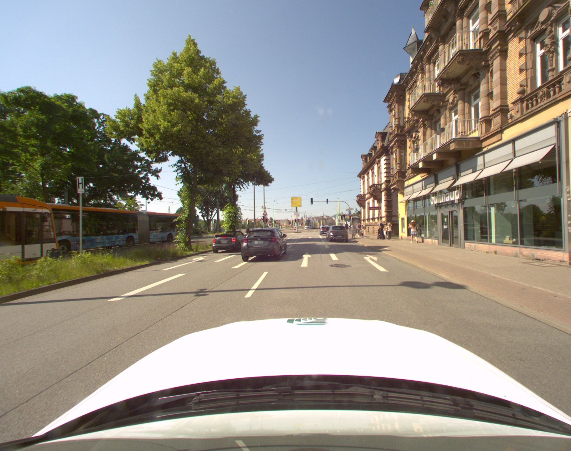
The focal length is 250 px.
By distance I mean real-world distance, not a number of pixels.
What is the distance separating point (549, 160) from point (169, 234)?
31.1m

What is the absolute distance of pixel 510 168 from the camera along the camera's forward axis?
8799mm

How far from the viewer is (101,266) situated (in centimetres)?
945

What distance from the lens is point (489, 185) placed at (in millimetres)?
10938

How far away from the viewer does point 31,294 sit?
677 cm

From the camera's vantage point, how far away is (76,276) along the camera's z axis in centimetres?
843

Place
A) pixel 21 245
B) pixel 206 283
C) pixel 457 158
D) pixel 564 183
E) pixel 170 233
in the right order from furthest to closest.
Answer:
pixel 170 233 > pixel 457 158 > pixel 21 245 > pixel 564 183 > pixel 206 283

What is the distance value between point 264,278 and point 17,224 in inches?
480

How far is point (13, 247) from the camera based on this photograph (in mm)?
11596

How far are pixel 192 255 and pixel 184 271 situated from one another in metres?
6.43

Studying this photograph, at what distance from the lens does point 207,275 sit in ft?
26.4

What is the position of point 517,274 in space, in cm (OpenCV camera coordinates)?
(646, 136, 645)

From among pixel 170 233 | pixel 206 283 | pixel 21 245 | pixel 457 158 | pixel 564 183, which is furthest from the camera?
pixel 170 233

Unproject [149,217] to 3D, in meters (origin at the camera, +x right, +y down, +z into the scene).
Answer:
(-13.61, -0.80, 26.22)

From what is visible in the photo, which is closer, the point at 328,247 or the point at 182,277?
the point at 182,277

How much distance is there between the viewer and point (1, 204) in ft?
36.8

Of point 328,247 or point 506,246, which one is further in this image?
point 328,247

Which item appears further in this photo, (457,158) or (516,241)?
(457,158)

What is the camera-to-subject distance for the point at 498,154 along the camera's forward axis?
10.0 metres

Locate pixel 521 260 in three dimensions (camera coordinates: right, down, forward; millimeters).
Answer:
(8743, 1265, 8563)

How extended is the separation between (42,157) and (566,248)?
105ft

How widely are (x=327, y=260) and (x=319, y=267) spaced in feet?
5.39

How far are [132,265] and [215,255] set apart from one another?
4221mm
